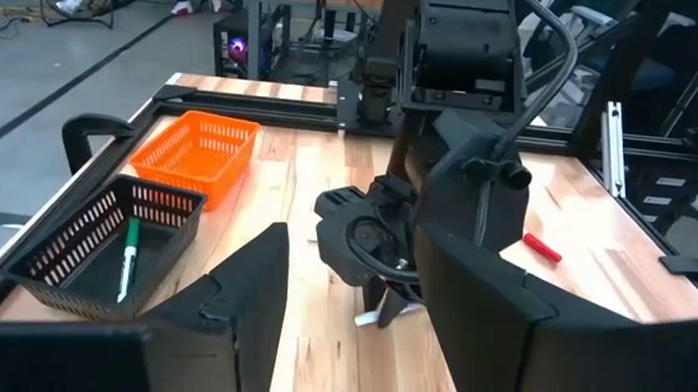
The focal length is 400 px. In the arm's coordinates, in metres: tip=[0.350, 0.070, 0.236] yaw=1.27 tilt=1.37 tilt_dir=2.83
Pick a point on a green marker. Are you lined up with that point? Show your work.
Green marker: pixel (132, 238)
Going straight down, the gripper lands: below the image
Offset right in the image ~ -0.205 m
Offset up in the image ~ 0.245 m
Image right, in the arm's axes = (cos(yaw), sin(yaw)) = (cos(1.27), sin(1.27)) = (0.296, 0.955)
Image up, in the arm's axes = (-sin(yaw), cos(yaw)) = (-0.955, 0.296)
Move = offset right * image right + offset up * image up = -0.205 * (0.296, 0.955) + 0.245 * (-0.955, 0.296) = (-0.295, -0.123) m
New position = tip + move = (0.350, 0.070) + (-0.295, -0.123) = (0.055, -0.053) m
Distance to move = sqrt((-0.295)**2 + (-0.123)**2) = 0.320 m
Lined up (within 0.02 m)? 0.320 >= 0.02, so no
